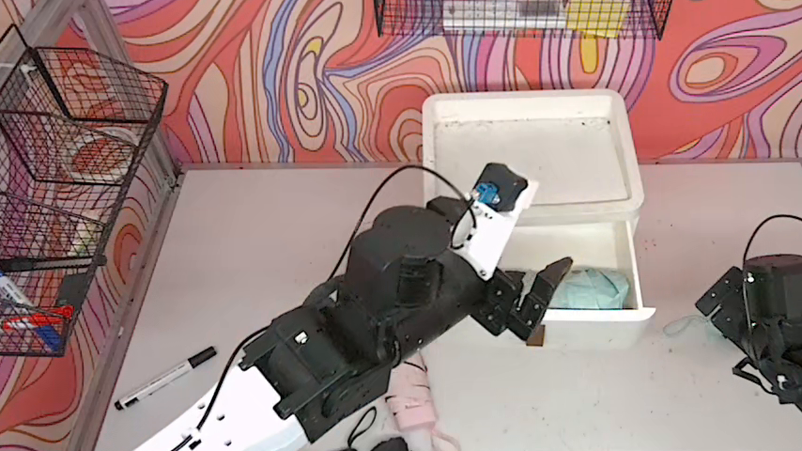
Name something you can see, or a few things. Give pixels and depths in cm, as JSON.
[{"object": "yellow item in basket", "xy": [594, 13], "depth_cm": 92.4}, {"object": "transparent box in basket", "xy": [524, 13], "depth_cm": 83.8}]
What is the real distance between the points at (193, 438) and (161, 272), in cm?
72.2
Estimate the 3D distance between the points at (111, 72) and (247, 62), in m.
0.282
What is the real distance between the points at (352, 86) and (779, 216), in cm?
72.0
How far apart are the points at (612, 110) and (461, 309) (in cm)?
47.6
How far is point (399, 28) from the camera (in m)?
1.072
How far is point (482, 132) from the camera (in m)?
0.939
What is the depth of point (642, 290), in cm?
79.8
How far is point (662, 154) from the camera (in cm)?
126.1
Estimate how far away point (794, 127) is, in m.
1.218
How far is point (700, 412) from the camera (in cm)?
94.8
